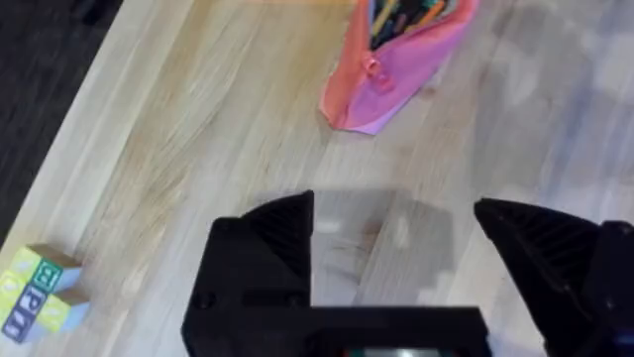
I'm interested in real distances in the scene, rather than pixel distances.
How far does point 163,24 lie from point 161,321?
358mm

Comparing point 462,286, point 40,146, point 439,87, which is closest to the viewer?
point 462,286

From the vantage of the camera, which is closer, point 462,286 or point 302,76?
point 462,286

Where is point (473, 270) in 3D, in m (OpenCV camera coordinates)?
(0.170, 0.094, 0.386)

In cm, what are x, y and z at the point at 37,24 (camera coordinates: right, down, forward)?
(-113.9, -64.9, 148.3)

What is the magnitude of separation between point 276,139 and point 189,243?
156 millimetres

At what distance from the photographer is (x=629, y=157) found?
0.390 metres

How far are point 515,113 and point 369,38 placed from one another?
197 millimetres

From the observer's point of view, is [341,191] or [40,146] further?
[40,146]

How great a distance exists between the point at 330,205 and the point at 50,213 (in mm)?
336

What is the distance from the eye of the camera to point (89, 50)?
1441 mm

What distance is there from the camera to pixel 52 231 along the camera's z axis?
42.9cm

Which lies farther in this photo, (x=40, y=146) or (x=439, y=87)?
(x=40, y=146)

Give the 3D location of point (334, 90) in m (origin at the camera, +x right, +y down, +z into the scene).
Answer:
(0.021, -0.097, 0.382)

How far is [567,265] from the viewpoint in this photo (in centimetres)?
14.8

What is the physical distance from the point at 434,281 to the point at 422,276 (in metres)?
0.013

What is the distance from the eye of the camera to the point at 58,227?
429 mm

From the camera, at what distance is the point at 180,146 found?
1.412 ft

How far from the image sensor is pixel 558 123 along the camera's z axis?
1.314 ft

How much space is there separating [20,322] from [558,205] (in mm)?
592

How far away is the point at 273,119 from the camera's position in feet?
1.398

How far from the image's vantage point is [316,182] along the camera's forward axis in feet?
1.352

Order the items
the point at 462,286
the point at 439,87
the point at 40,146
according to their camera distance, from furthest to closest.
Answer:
the point at 40,146 > the point at 439,87 > the point at 462,286
